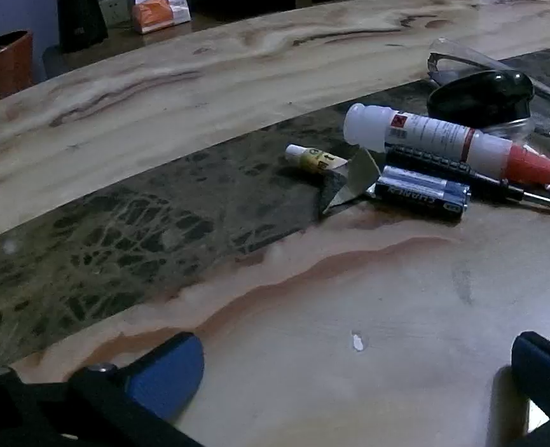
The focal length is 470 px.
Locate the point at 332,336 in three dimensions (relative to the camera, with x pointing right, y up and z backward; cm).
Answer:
(2.0, -4.1, -16.5)

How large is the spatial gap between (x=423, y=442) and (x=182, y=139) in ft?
0.770

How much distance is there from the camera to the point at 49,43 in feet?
3.969

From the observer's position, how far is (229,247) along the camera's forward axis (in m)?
0.210

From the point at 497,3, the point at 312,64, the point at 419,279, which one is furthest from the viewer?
the point at 497,3

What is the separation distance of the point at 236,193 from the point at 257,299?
0.076 metres

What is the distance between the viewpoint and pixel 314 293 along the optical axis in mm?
183

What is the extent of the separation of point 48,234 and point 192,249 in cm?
9.1

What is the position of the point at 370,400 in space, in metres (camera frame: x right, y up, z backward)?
(0.029, -0.057, -0.142)

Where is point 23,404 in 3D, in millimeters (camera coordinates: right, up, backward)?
(-51, -35, -79)

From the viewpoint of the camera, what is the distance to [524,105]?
0.765ft

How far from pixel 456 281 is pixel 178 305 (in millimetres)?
112

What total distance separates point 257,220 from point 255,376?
3.38 inches

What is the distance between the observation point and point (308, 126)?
0.295 m

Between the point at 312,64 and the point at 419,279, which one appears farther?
the point at 312,64

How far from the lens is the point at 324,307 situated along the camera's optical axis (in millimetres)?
177

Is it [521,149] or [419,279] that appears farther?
[521,149]

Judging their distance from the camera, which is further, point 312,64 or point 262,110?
point 312,64

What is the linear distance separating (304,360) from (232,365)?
0.025 metres

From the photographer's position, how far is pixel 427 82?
33.7 cm

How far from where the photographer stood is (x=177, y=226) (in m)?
0.227

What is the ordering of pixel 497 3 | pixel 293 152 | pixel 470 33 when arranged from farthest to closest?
pixel 497 3
pixel 470 33
pixel 293 152

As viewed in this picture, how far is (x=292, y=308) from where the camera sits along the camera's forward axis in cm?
17.8
